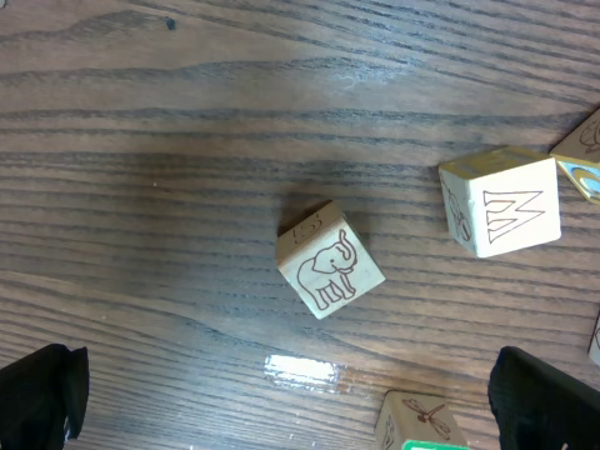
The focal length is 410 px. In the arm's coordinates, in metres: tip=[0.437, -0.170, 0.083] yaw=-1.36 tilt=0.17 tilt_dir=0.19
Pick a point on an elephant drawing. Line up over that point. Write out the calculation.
Elephant drawing: pixel (324, 270)
Where the gripper would land: (271, 259)
Error right in the image ~ 0.020 m
Error up in the image ~ 0.002 m
Image right, in the arm's axes = (cos(yaw), sin(yaw)) = (cos(-1.36), sin(-1.36)) = (0.209, -0.978)
Image up, in the arm's axes = (-sin(yaw), cos(yaw)) = (0.978, 0.209)
Move = error right * image right + error up * image up = 0.020 * (0.209, -0.978) + 0.002 * (0.978, 0.209) = (0.006, -0.019) m
Target = tip + move = (0.437, -0.170) + (0.006, -0.019) = (0.443, -0.189) m
Length of the move = sqrt(0.006**2 + (-0.019)**2) = 0.01992 m
Already lined up (within 0.02 m)? 0.01992 < 0.02, so yes
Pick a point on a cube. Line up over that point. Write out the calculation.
Cube: pixel (499, 181)
Where the gripper would land: (271, 259)
Error right in the image ~ 0.078 m
Error up in the image ~ 0.036 m
Image right, in the arm's axes = (cos(yaw), sin(yaw)) = (cos(-1.36), sin(-1.36)) = (0.209, -0.978)
Image up, in the arm's axes = (-sin(yaw), cos(yaw)) = (0.978, 0.209)
Move = error right * image right + error up * image up = 0.078 * (0.209, -0.978) + 0.036 * (0.978, 0.209) = (0.052, -0.069) m
Target = tip + move = (0.437, -0.170) + (0.052, -0.069) = (0.489, -0.239) m
Length of the move = sqrt(0.052**2 + (-0.069)**2) = 0.086 m
Already lined up (within 0.02 m)? 0.086 >= 0.02, so no
